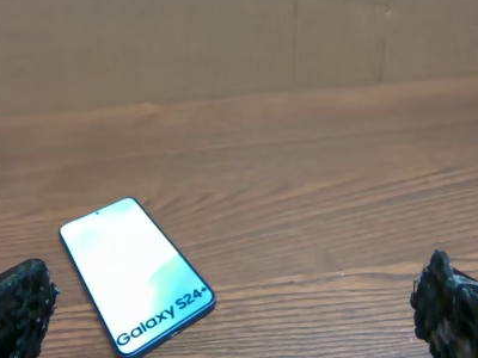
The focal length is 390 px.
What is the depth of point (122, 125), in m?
0.55
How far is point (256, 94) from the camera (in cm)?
61.9
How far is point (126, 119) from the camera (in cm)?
56.3
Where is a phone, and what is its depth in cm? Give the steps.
Pixel: (151, 292)
Edges: (91, 296), (180, 253)
Span in the image = sqrt((180 - 91)**2 + (296 - 253)**2) = 99 px
Physical span ~ 7.3 cm
Distance = focal length * physical span / span in the image = 390 * 7.3 / 99 = 28.8 cm
